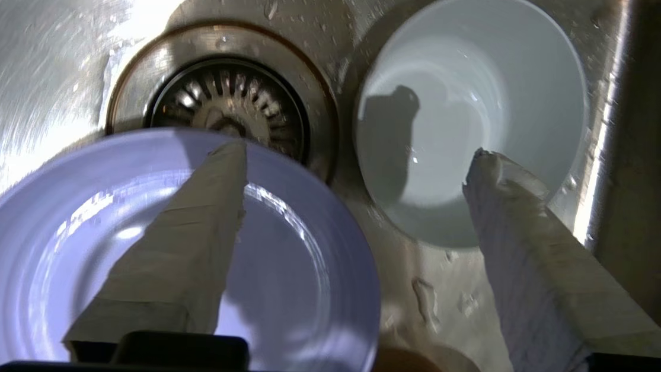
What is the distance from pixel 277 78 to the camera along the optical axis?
19.7cm

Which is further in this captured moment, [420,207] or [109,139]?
[420,207]

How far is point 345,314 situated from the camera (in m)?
0.208

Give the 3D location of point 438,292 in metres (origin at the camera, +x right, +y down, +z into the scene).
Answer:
(0.066, 0.065, 0.235)

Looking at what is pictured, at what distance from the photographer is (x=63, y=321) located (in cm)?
17.9

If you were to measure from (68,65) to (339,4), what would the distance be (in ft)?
0.433

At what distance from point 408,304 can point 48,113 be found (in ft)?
0.704

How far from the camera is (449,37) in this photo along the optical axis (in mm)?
196

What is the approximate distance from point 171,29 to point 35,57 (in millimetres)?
60

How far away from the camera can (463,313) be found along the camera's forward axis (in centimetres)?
24.1

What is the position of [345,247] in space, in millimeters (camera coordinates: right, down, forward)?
(8, 31, 197)

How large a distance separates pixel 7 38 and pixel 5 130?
42 mm

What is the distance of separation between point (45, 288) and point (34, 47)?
0.357 ft

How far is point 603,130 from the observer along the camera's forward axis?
0.233 meters

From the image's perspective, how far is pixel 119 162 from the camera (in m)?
0.164

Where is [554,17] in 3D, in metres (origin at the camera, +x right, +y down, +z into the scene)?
(0.128, -0.097, 0.219)

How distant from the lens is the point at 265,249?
7.86 inches

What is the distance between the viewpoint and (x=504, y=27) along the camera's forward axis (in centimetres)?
19.1

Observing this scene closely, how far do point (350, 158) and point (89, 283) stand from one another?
5.74 inches
